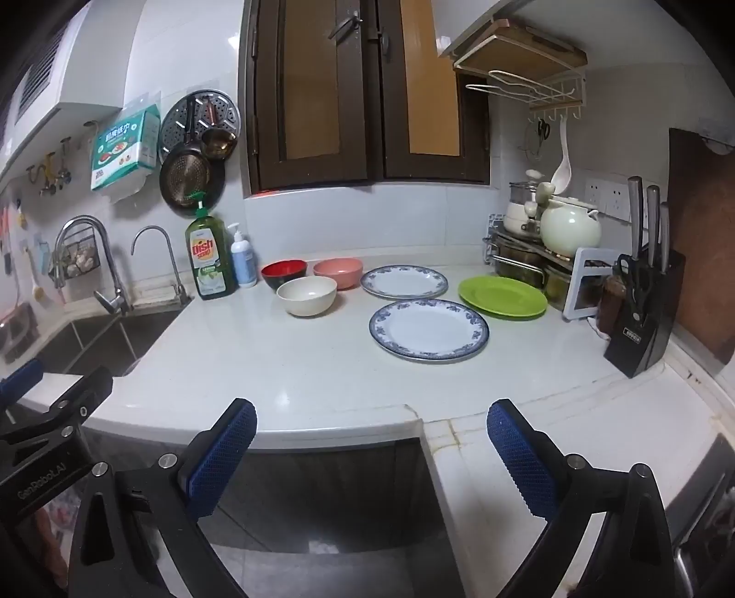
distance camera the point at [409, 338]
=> 18.8 in.
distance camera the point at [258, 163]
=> 26.9 in.
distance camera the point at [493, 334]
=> 19.0 in.
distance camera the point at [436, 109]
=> 26.5 in.
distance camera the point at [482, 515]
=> 8.0 in.
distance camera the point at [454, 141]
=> 28.7 in.
